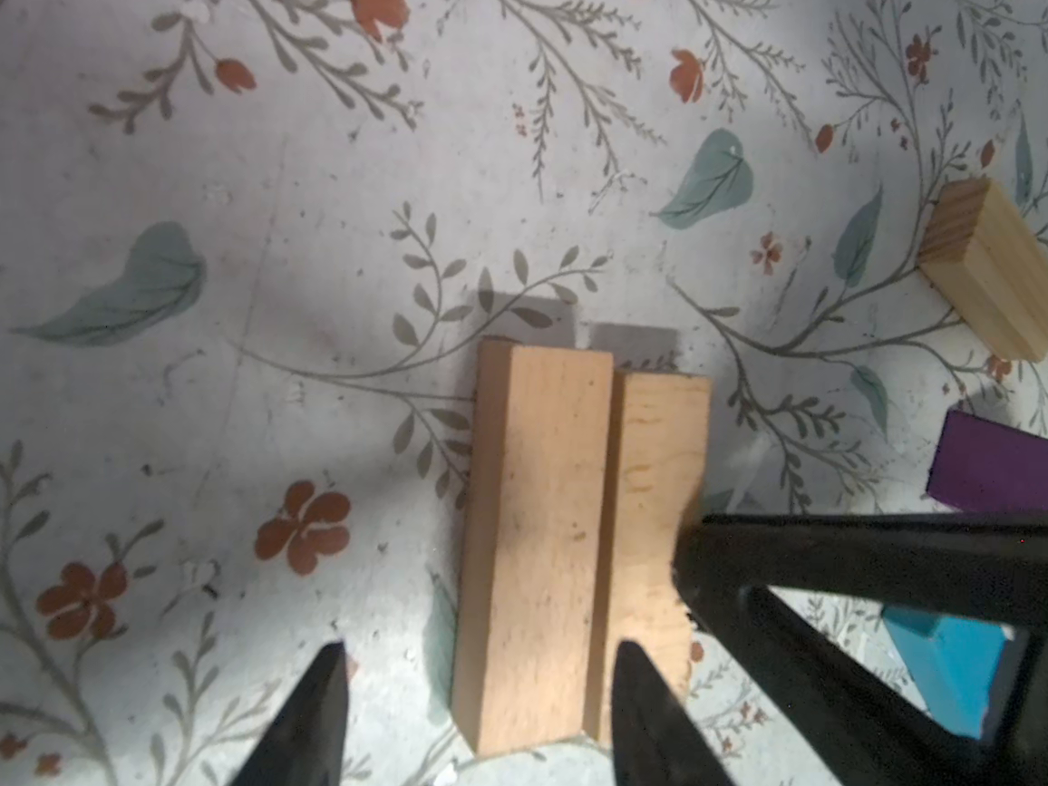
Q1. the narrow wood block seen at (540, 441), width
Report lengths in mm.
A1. roughly 27 mm

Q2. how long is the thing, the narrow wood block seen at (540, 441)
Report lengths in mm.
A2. roughly 74 mm

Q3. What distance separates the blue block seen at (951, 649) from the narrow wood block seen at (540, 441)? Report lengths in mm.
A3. roughly 162 mm

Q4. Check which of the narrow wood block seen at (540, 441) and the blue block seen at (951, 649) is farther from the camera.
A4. the blue block

